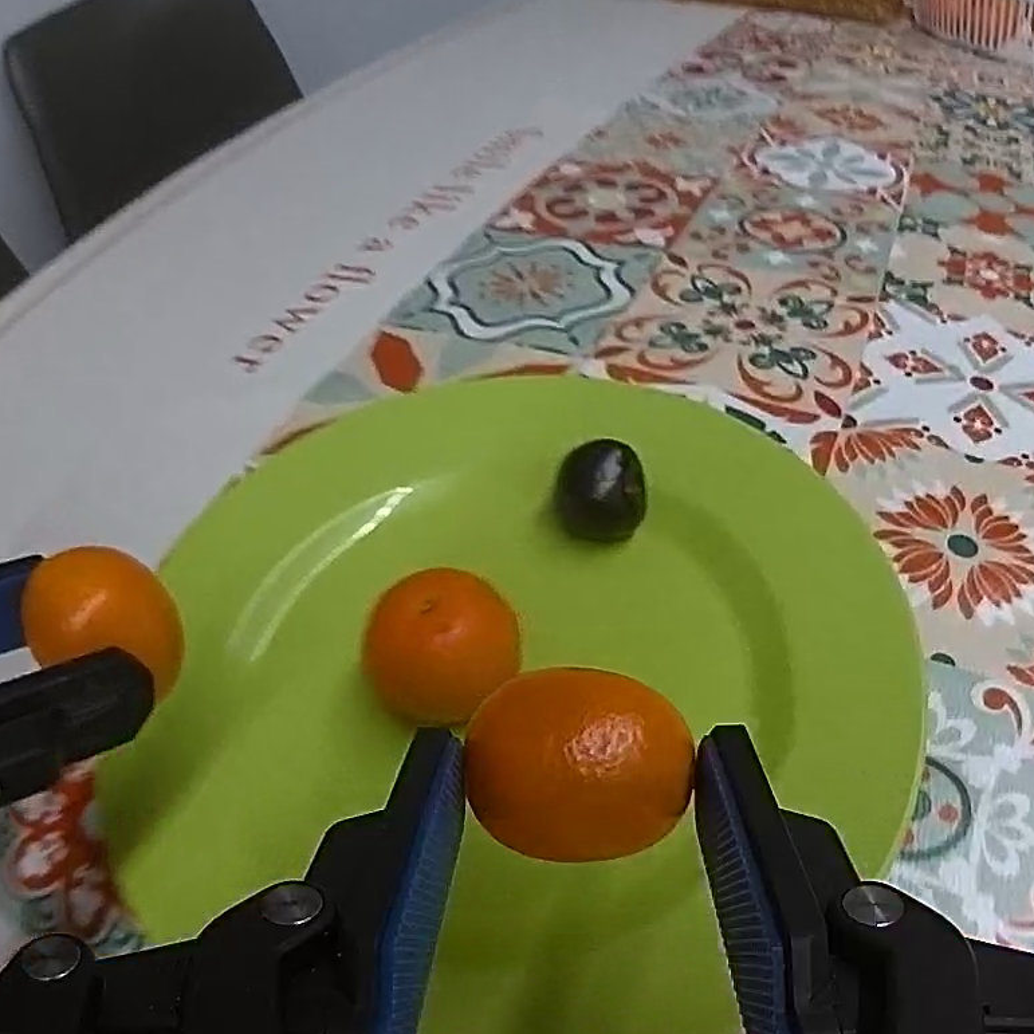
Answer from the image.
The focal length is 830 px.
<question>Can you tell whether the dark fruit located at (601, 490) is broader than 0.6 inches?</question>
<answer>Yes</answer>
<question>Pick the farther one: the dark fruit located at (601, 490) or the orange located at (580, 762).</question>
<answer>The dark fruit</answer>
